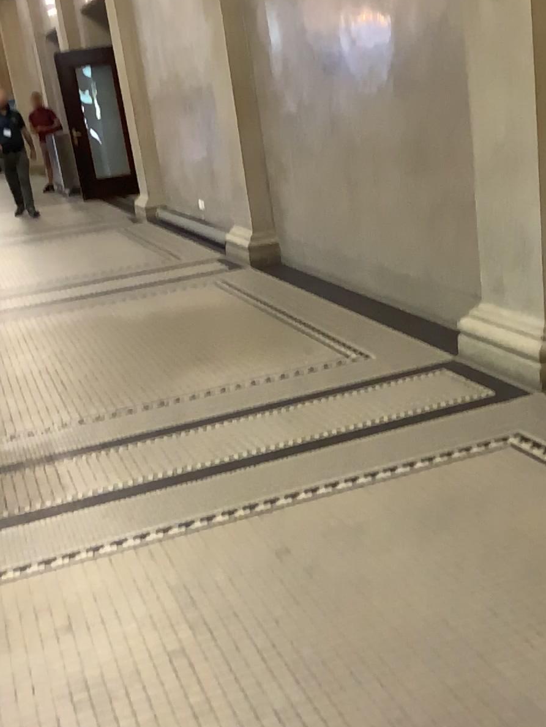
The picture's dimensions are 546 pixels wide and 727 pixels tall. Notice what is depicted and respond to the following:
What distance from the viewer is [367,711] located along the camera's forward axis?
7.44 feet

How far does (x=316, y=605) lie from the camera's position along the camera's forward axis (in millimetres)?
2769

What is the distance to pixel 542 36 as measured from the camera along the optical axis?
3941 mm

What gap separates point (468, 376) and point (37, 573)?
2353 millimetres

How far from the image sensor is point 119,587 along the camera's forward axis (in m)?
3.06

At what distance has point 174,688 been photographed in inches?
97.3

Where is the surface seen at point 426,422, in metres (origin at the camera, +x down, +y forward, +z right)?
(0.25, 4.14, 0.66)

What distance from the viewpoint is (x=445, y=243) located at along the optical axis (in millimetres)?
4949

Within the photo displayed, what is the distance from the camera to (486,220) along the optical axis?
177 inches

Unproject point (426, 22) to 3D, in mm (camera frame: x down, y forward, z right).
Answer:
(-1615, 4705, 734)

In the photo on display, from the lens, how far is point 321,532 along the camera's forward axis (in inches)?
127

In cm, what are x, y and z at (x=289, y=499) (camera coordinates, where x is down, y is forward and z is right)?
(50, 354, 6)

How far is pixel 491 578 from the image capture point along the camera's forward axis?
278 centimetres
